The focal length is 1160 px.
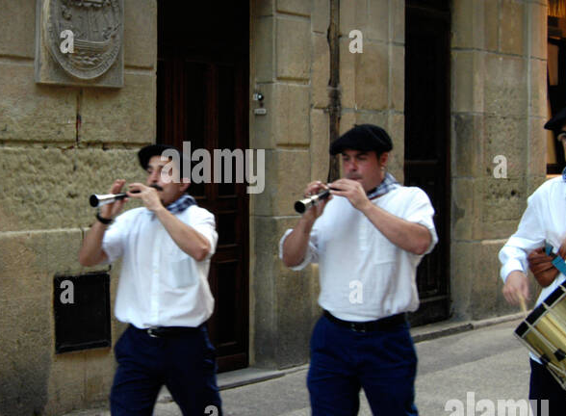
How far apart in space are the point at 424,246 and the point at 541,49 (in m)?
8.99

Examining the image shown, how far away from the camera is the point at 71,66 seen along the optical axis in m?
7.55

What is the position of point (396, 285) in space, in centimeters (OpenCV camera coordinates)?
(47, 32, 490)

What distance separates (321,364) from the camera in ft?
16.1

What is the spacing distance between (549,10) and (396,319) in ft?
31.9

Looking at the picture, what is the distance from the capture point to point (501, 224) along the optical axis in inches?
490

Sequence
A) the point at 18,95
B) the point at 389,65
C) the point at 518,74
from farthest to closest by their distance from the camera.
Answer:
the point at 518,74 → the point at 389,65 → the point at 18,95

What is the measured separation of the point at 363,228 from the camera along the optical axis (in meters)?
4.94

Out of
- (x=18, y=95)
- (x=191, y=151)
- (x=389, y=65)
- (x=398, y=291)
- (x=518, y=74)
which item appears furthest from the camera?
(x=518, y=74)

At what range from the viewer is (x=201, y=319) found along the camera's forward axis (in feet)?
16.7

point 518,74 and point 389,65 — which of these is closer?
point 389,65

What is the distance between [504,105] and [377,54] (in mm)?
2460

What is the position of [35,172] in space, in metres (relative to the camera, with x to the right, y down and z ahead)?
(-1.59, -0.23, 7.40)

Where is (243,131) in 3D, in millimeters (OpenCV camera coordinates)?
(-326, -622, 9461)

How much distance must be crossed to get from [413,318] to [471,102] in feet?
7.77

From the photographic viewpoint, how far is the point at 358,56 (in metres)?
10.4

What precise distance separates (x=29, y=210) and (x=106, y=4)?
1517 mm

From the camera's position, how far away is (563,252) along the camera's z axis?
169 inches

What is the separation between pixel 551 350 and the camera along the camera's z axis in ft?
14.0

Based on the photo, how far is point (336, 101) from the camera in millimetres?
10081

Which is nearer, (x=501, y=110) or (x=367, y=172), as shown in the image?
(x=367, y=172)

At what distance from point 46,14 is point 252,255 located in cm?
291

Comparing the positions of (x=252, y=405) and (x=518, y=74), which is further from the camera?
(x=518, y=74)
